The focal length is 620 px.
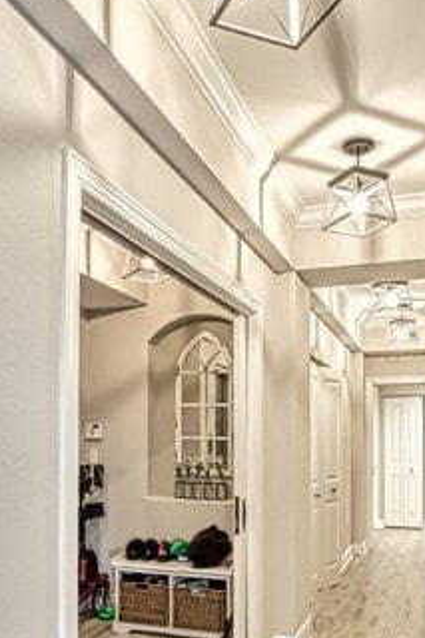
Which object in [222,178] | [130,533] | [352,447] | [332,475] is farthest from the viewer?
[352,447]

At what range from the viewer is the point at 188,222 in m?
2.72

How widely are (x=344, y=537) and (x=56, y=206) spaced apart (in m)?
5.64

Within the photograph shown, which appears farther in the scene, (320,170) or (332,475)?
(332,475)

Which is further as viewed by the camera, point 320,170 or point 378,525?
point 378,525

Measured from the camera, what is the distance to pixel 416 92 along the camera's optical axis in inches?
113

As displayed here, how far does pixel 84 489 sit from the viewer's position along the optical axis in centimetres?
497

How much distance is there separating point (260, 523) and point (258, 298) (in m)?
1.27

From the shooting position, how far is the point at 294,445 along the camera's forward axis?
394 centimetres

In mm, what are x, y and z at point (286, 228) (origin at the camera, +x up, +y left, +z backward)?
(483, -431, -3940)

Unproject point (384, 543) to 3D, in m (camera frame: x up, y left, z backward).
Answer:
(-3.15, -2.40, -8.32)

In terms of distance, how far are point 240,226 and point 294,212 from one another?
0.83 m

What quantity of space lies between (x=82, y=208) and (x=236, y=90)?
3.85 feet

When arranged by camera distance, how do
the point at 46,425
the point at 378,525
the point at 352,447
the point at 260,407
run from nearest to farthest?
the point at 46,425
the point at 260,407
the point at 352,447
the point at 378,525

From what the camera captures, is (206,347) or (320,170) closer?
(320,170)

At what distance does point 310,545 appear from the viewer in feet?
14.3

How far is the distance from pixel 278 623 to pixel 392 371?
5.11 meters

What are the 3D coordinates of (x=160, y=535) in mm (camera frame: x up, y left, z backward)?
(-1753, 417, -4763)

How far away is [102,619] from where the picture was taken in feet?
14.6

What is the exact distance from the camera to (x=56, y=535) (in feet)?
5.06

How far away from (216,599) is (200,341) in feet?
6.88

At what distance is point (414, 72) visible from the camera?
273cm

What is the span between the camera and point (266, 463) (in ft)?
12.1
